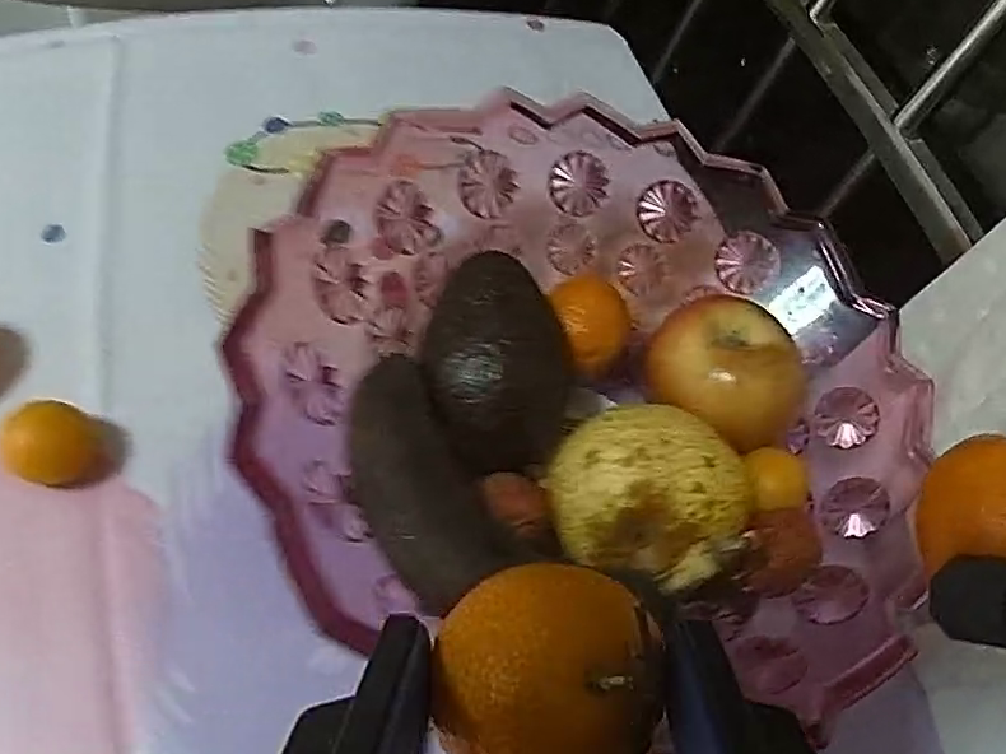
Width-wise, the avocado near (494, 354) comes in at 0.05m.
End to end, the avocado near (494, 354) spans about 0.08m.
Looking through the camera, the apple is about 0.29m away.
